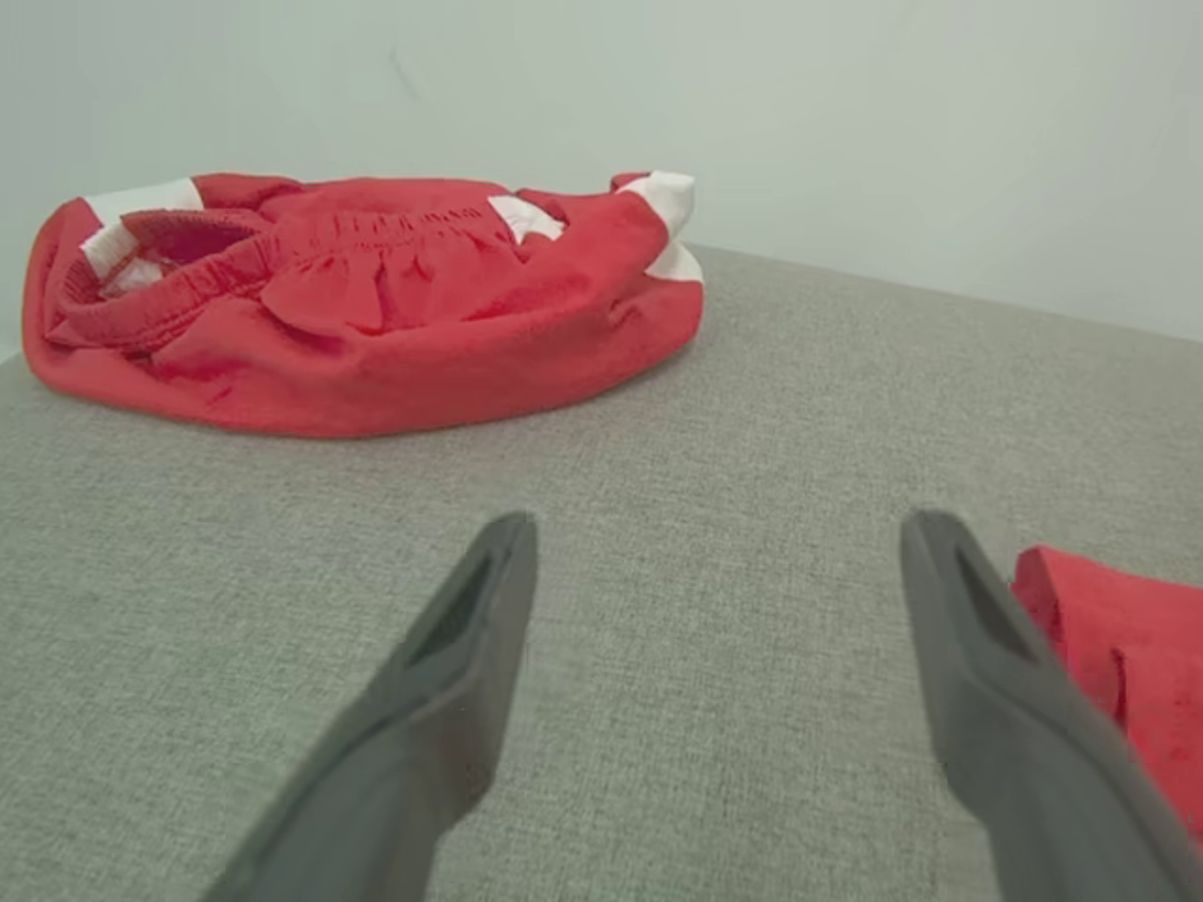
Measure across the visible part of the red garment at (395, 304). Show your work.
Actual span ≈ 25.0 cm
Edge pixels: (25, 306), (701, 303)
Span in the image = √((701 − 25)² + (306 − 303)²) = 676 px
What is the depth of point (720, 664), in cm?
22.7
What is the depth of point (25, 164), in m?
0.673
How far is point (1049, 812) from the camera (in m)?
0.072
